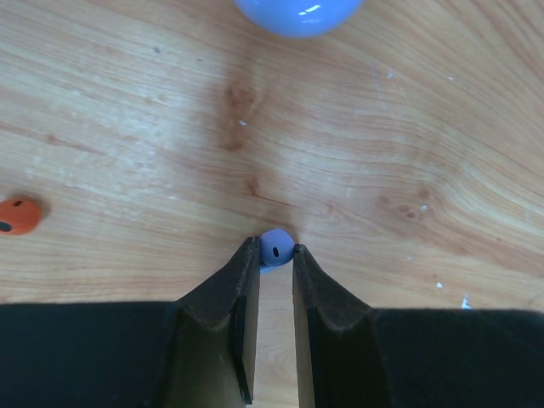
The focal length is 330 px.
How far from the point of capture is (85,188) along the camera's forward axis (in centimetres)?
12.9

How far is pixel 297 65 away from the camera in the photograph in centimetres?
12.0

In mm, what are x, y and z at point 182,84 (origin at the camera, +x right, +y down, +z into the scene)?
(-34, -44, 118)

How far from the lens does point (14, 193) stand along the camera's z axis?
0.127 metres

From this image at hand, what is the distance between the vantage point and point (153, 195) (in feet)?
0.441

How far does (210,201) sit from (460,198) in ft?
0.378

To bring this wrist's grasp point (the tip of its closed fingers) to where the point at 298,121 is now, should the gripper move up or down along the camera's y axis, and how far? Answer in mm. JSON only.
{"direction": "up", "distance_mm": 52}

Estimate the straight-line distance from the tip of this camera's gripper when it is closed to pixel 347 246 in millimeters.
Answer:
35

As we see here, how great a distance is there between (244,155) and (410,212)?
8.2 centimetres

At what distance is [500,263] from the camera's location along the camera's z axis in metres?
0.176

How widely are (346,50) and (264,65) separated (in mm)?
30

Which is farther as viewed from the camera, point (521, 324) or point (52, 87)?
point (52, 87)

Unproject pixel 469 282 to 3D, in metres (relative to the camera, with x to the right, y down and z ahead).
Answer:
(0.105, 0.041, 0.179)

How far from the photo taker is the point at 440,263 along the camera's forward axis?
17.1cm

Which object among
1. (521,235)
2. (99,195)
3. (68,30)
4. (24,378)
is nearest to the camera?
(24,378)

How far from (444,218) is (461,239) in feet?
0.058

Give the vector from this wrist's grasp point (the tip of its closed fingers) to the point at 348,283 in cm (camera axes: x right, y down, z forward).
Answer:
(3.7, 2.0, 1.9)

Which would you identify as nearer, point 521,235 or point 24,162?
point 24,162

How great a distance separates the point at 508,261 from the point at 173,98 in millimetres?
185

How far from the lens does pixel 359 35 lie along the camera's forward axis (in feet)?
0.390

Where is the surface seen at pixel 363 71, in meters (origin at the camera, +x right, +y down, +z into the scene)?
(0.032, -0.051, 0.125)

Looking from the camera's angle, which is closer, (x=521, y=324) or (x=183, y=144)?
(x=521, y=324)

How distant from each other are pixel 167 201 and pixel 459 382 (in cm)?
12.5

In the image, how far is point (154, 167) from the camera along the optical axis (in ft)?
0.425

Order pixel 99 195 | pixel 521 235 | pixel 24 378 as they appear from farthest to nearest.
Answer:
pixel 521 235 > pixel 99 195 > pixel 24 378

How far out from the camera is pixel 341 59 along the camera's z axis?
0.399 ft

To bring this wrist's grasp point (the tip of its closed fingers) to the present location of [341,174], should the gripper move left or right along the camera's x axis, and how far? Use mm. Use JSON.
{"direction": "right", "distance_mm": 28}
